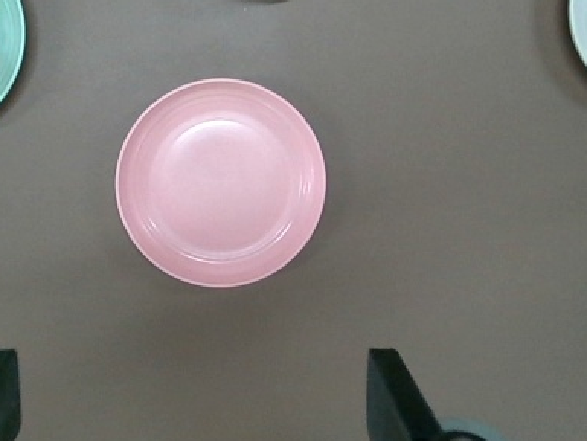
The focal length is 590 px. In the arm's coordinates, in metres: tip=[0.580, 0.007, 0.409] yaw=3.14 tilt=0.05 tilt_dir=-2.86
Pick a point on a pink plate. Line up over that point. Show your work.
Pink plate: at (221, 167)
Where the gripper would land: (199, 173)
Offset right in the image ≈ 0.021 m
Offset up in the image ≈ 0.005 m
Image right, in the arm's axes = (cos(yaw), sin(yaw)) = (cos(3.14), sin(3.14)) = (-1.000, 0.002)
Image up, in the arm's axes = (-sin(yaw), cos(yaw)) = (-0.002, -1.000)
Move = offset right · image right + offset up · image up = 0.021 · (-1.000, 0.002) + 0.005 · (-0.002, -1.000) = (-0.021, -0.005) m
Goal = tip + move = (0.580, 0.007) + (-0.021, -0.005) = (0.559, 0.002) m
Distance to move = √((-0.021)² + (-0.005)²) = 0.022 m
Already lined up (within 0.02 m)? 0.022 ≥ 0.02, so no
